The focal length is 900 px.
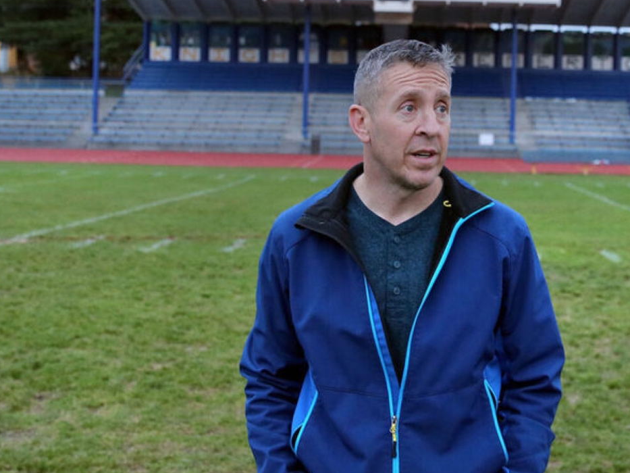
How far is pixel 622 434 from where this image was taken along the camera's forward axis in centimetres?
503

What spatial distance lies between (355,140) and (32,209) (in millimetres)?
23131

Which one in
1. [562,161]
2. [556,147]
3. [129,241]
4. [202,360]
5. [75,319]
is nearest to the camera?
[202,360]

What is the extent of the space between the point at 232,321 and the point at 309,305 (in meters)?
5.62

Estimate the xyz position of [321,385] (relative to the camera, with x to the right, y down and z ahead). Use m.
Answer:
(0.02, 0.38, 2.35)

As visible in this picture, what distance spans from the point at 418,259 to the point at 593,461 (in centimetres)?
284

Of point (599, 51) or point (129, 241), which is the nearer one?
point (129, 241)

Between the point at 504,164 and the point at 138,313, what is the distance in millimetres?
25705

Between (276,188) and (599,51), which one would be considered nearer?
(276,188)

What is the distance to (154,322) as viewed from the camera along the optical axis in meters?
7.85

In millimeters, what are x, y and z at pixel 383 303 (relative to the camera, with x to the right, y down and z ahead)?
(179, 171, 2320)

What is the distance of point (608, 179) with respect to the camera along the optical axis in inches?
1009

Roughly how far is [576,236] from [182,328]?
7396 mm

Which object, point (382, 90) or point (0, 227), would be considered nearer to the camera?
point (382, 90)

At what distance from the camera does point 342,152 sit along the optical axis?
37446 mm

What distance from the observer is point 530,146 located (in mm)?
37409

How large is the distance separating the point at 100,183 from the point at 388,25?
24.6 meters

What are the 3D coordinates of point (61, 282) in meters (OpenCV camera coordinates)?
(-2.55, 0.46, 9.53)

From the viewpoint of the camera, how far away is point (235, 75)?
4711 centimetres

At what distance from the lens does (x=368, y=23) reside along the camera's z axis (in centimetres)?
4686

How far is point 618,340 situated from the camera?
7.11 m

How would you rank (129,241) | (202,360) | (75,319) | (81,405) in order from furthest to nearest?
(129,241) → (75,319) → (202,360) → (81,405)

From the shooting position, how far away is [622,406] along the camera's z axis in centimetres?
552
